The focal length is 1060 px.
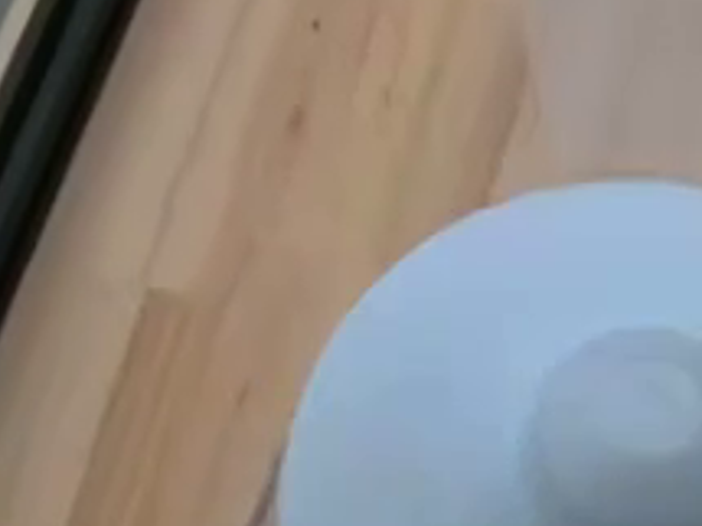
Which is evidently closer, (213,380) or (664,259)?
(664,259)

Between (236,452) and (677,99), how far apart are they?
0.503 feet

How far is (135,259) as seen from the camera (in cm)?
33.1

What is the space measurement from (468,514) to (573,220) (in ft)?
0.075

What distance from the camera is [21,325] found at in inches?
12.93

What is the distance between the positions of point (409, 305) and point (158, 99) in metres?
0.292

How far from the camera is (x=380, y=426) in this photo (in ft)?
0.224

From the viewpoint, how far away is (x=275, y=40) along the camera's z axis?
0.354 m

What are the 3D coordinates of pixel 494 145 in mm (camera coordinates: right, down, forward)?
(45, -36, 328)

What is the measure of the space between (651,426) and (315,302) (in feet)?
0.857

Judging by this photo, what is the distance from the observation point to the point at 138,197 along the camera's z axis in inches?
13.37

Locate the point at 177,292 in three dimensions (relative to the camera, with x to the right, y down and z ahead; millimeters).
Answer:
(-50, 10, 325)

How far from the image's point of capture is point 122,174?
0.344 m

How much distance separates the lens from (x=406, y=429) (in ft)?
0.220

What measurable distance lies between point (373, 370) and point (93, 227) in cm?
27.9

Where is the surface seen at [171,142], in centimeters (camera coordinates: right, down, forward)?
(-5.4, -3.6, 34.6)

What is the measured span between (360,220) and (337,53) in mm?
59

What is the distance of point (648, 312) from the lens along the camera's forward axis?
0.068 metres

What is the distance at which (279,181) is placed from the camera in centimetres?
33.5
